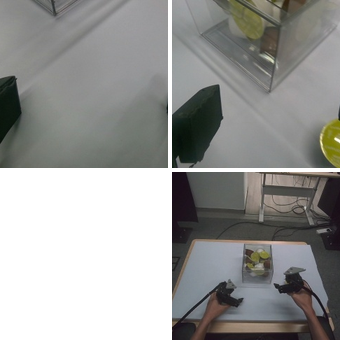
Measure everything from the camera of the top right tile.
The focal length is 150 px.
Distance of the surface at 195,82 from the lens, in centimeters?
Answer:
21.2 cm
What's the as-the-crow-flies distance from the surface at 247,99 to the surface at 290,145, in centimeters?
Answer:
7.6 cm
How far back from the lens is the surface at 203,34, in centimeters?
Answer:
25.6 cm
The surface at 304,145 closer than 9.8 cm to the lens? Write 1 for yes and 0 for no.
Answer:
0
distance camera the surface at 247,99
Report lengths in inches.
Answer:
7.9 in
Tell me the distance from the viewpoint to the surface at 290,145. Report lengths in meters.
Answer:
0.171 m
